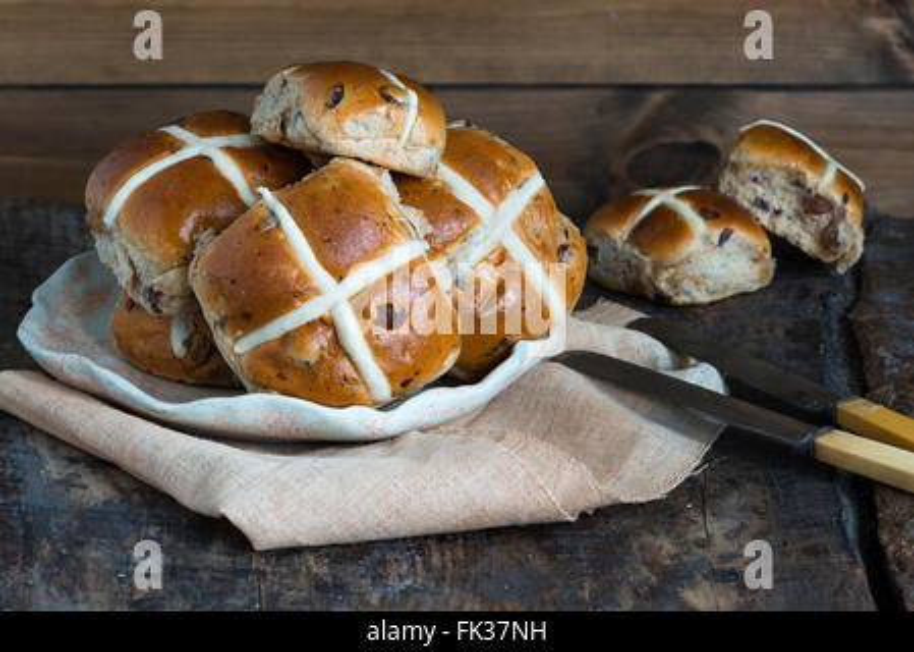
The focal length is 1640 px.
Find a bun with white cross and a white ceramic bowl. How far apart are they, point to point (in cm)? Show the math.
Bun with white cross: at (328, 292), depth ≈ 51.9 cm
White ceramic bowl: at (218, 410), depth ≈ 52.5 cm
Gap across the image ≈ 5.2 cm
Depth gap = 52.5 − 51.9 = 0.6 cm
Total distance = √(gap across the image² + depth gap²) = √(5.2² + 0.6²) = 5.2 cm
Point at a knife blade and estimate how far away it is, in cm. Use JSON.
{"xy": [691, 396], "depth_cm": 54.8}
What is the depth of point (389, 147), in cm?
54.7
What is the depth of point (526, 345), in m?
0.562
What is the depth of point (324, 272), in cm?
52.0
